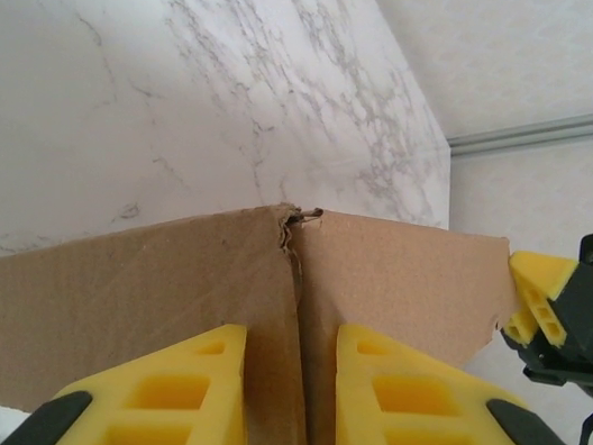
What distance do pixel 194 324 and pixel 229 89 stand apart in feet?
0.82

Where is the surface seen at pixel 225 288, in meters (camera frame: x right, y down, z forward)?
(-0.015, 0.014, 0.094)

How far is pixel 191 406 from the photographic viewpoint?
7.2 cm

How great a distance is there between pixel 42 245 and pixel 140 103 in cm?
9.8

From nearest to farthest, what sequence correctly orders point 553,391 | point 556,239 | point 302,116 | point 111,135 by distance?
point 111,135 < point 302,116 < point 553,391 < point 556,239

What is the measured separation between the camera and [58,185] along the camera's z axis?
204 mm

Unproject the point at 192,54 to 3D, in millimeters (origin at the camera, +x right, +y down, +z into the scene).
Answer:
(-69, -111, 286)

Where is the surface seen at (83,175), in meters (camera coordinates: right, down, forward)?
(-0.106, -0.023, 0.215)

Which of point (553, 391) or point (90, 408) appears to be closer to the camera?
point (90, 408)

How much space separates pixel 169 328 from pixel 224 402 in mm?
46

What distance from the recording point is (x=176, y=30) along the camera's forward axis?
0.28 meters

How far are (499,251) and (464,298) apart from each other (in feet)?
0.34

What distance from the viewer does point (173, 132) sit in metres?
0.27

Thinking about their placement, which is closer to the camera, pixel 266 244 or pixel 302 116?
pixel 266 244

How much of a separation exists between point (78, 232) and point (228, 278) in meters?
0.15

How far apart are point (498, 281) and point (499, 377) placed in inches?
22.18

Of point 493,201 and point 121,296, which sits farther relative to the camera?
point 493,201

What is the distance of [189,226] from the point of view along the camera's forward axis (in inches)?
3.94

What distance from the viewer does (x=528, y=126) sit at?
2.720ft

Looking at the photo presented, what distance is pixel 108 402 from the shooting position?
2.41 inches

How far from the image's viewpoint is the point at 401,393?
71 millimetres

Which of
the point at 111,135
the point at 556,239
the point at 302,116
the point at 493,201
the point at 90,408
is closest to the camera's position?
the point at 90,408

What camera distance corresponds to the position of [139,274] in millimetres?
109
